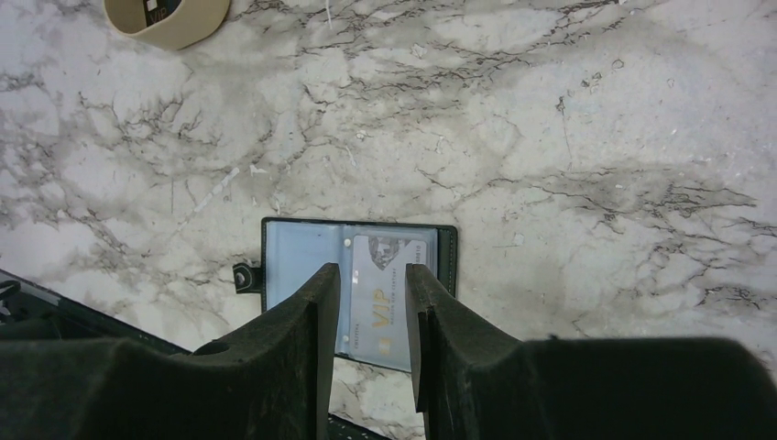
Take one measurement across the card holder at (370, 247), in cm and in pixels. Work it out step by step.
Physical size ≈ 9.9 cm
Edges: (353, 360), (360, 222)
Size in the image = sqrt((360 - 353)^2 + (360 - 222)^2) = 138 px
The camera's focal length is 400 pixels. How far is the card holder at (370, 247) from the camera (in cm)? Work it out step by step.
Distance from the camera = focal length * physical size / size in the image = 400 * 9.9 / 138 = 28.7 cm
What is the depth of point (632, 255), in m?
0.225
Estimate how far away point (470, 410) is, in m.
0.053
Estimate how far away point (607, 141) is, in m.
0.226
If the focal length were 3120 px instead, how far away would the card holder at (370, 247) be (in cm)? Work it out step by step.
Distance from the camera = focal length * physical size / size in the image = 3120 * 9.9 / 138 = 223.8 cm
